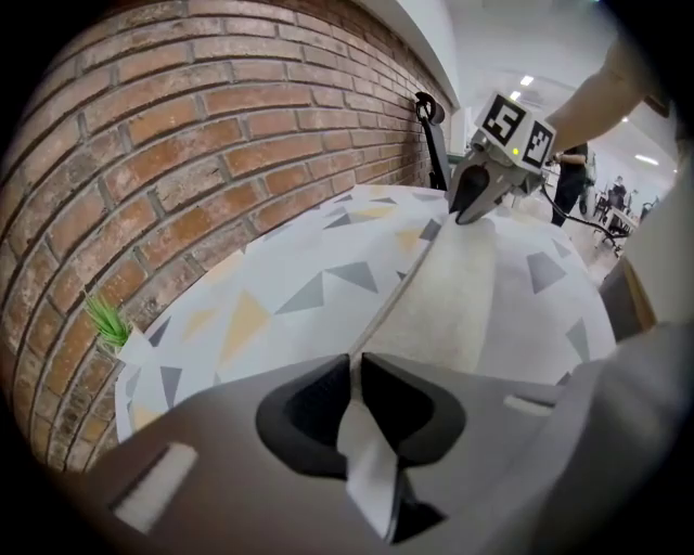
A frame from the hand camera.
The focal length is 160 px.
**Point [293, 143] or point [475, 347], farther from camera?**
Point [293, 143].

**i need the depth for point [339, 236]
(in inches)**
10.7 in.

**Distance of point [419, 144] from the lens in inches?**
31.6 in.

**Point [252, 324] vs point [374, 139], which is nearer the lens?**
Point [252, 324].

**Depth to point [452, 220], please. (in inches)**
9.0 in.

